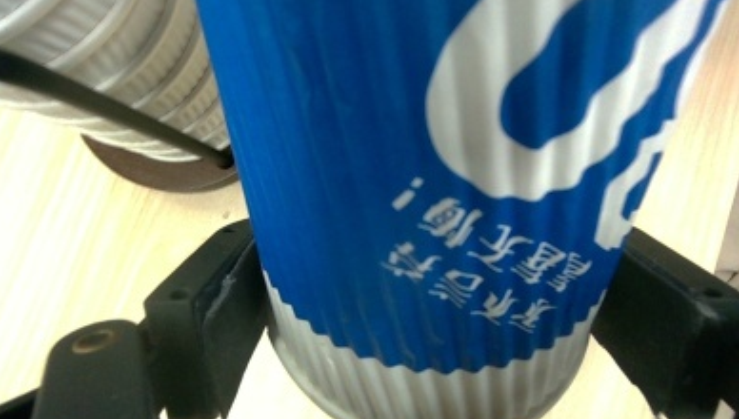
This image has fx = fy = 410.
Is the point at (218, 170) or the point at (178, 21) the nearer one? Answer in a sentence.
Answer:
The point at (178, 21) is the nearer one.
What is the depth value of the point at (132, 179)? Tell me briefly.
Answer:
19.5 centimetres, roughly.
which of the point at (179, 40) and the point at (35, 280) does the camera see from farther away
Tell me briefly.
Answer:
The point at (35, 280), by depth.
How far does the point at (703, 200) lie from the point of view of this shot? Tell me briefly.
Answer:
Somewhere near 19.3 centimetres.
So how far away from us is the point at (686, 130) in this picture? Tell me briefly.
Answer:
19.6 centimetres.
